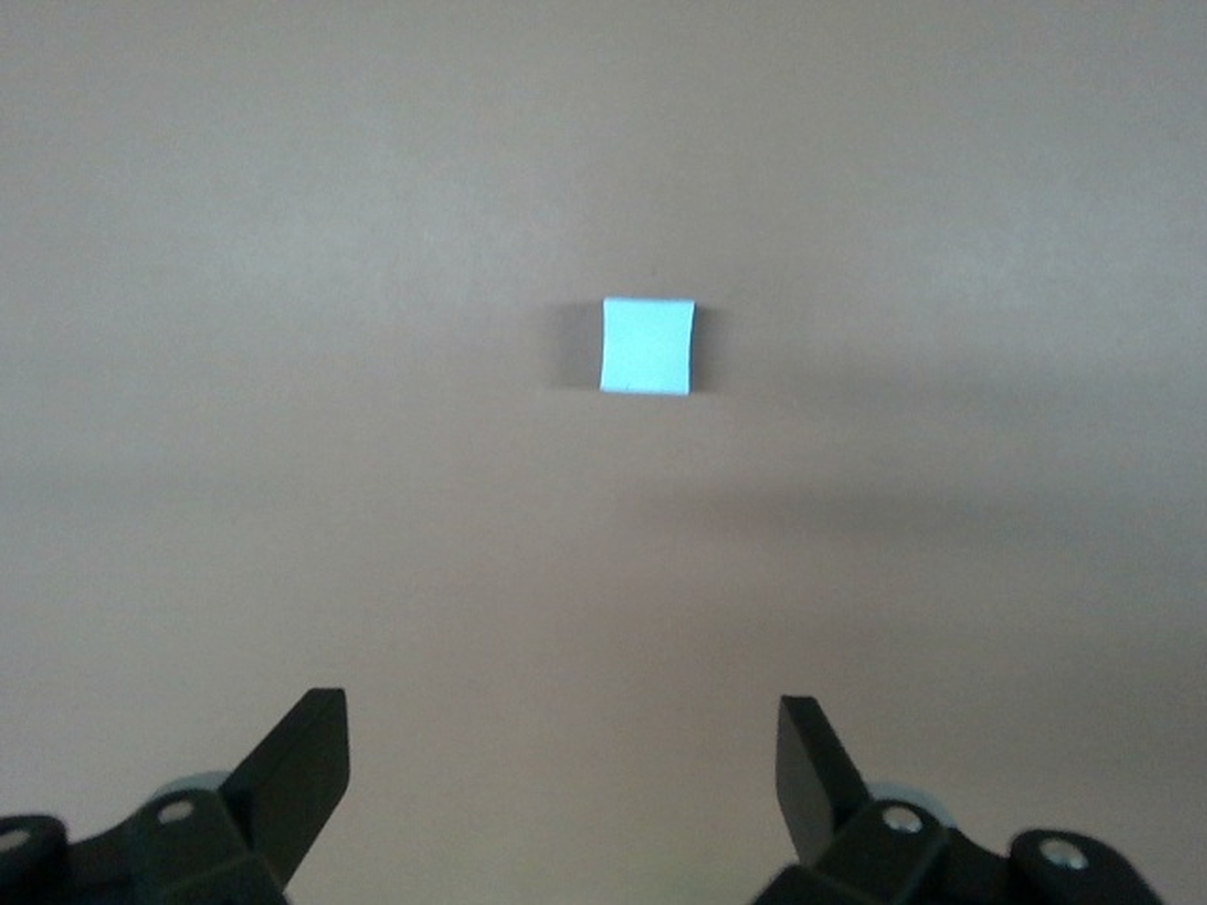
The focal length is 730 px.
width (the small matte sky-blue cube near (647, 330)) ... 2.2 in.
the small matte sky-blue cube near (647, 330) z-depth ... 19.1 in.
